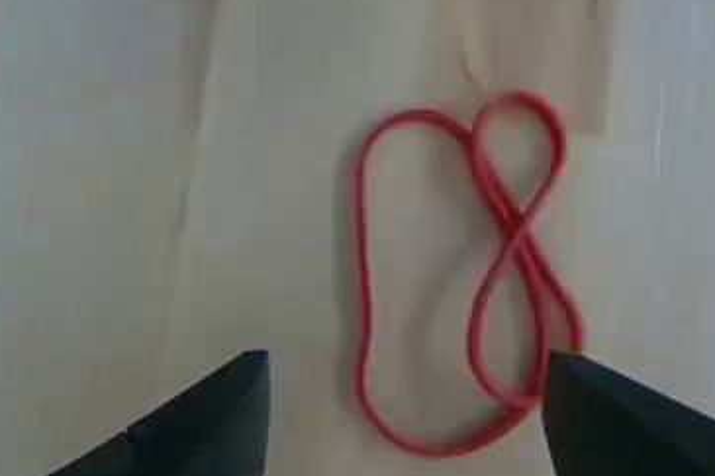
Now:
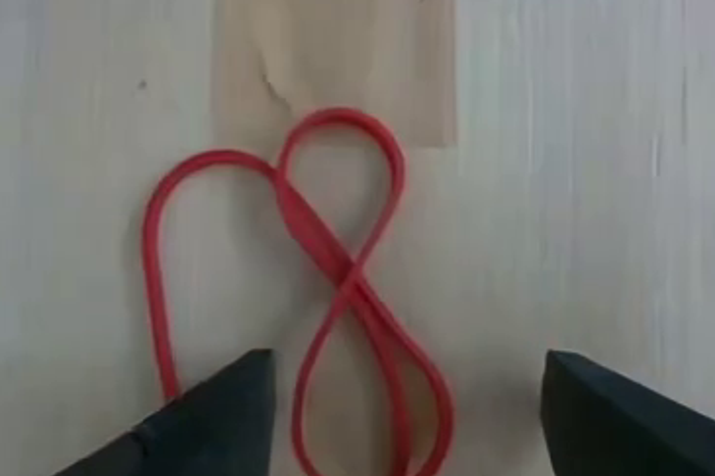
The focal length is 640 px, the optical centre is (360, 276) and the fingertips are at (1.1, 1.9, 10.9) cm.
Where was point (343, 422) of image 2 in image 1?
[501, 340]
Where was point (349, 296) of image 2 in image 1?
[518, 245]
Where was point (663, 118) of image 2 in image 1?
out of view
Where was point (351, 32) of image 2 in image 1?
[534, 34]
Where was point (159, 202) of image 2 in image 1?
[369, 143]
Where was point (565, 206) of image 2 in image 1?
[678, 197]
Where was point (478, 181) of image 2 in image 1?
[618, 166]
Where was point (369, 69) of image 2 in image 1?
[544, 64]
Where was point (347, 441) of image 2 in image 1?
[502, 355]
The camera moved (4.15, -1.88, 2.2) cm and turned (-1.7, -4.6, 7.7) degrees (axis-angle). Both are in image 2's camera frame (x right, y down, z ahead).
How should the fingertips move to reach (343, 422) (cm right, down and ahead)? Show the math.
In image 1: (501, 340)
Lens distortion: small
Corrected for the turn = (501, 340) rotated by (1.7, 4.6, -7.7) degrees = (562, 299)
Disparity in x = 562 - 343 = 219 px
Pixels from centre = 562 - 360 = 202 px
Depth = (focal length × move right - pixels from centre × move ahead) / disparity = (640 × 4.15 - 202 × 2.2) / 219 = (2656 - 444.4) / 219 = 2211.6 / 219 = 10.1 cm
Right of the camera = (x - centre x) × depth / focal length = (343 - 360) × 10.1 / 640 = -0.3 cm
Down from the camera = (y - centre y) × depth / focal length = (422 - 276) × 10.1 / 640 = 2.3 cm
Offset = (right, down, depth) - fingertips = (-0.3, 2.3, 10.1) - (1.1, 1.9, 10.9) = (-1.4, 0.4, -0.8) cm
Between the fingers? yes
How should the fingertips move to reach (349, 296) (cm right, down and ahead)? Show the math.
In image 1: (518, 245)
Lens distortion: small
Corrected for the turn = (518, 245) rotated by (1.7, 4.6, -7.7) degrees = (567, 200)
Disparity in x = 567 - 349 = 218 px
Pixels from centre = 567 - 360 = 207 px
Depth = (focal length × move right - pixels from centre × move ahead) / disparity = (640 × 4.15 - 207 × 2.2) / 218 = (2656 - 455.4) / 218 = 2200.6 / 218 = 10.1 cm
Right of the camera = (x - centre x) × depth / focal length = (349 - 360) × 10.1 / 640 = -0.2 cm
Down from the camera = (y - centre y) × depth / focal length = (296 - 276) × 10.1 / 640 = 0.3 cm
Offset = (right, down, depth) - fingertips = (-0.2, 0.3, 10.1) - (1.1, 1.9, 10.9) = (-1.3, -1.6, -0.8) cm
Between the fingers? maybe
